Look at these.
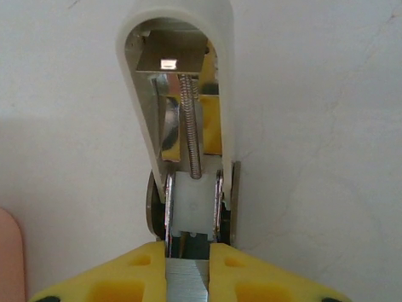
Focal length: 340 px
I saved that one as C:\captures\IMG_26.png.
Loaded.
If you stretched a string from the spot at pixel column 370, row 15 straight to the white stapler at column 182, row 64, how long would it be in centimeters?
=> ~9 cm
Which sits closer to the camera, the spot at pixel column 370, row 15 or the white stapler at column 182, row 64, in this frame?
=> the white stapler at column 182, row 64
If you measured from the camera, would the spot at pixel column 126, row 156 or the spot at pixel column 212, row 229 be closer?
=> the spot at pixel column 212, row 229
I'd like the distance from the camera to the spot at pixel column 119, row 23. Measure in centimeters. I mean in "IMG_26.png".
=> ~13 cm
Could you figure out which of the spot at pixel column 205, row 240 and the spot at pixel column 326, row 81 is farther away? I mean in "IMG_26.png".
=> the spot at pixel column 326, row 81
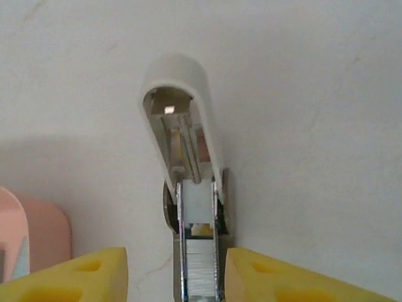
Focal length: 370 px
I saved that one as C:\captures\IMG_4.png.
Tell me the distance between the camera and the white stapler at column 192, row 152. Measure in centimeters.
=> ~14 cm
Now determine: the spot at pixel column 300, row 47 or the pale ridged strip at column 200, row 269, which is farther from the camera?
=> the spot at pixel column 300, row 47
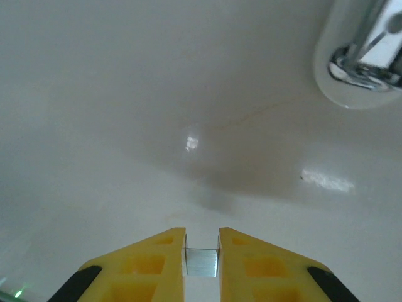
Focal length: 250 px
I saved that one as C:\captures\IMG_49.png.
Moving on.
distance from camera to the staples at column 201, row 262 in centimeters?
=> ~9 cm
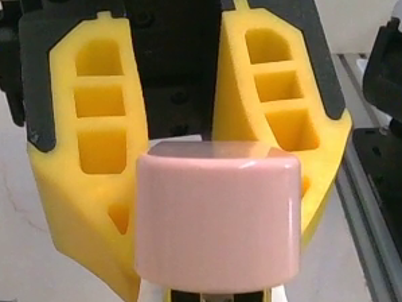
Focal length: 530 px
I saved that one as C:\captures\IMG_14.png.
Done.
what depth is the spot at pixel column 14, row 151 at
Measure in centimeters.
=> ~55 cm
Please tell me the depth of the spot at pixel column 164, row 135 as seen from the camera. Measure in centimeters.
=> ~18 cm
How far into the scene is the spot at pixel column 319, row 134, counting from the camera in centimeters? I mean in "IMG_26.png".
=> ~12 cm
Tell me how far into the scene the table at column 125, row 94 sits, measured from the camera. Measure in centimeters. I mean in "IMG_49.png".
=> ~10 cm
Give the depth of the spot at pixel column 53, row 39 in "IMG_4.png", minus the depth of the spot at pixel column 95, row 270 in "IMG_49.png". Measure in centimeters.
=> 15 cm
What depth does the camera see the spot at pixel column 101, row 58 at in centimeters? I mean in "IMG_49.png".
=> ~9 cm
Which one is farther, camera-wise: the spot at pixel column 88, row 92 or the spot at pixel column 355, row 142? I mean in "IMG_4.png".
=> the spot at pixel column 88, row 92
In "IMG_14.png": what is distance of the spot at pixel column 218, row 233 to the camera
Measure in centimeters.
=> ~6 cm
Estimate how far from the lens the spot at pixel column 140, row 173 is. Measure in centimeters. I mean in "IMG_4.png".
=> ~18 cm
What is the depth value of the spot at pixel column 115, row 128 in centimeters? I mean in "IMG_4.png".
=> ~19 cm
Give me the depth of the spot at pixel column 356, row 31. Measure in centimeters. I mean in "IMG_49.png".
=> ~6 cm
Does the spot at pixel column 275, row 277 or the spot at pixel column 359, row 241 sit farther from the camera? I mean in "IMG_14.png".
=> the spot at pixel column 359, row 241
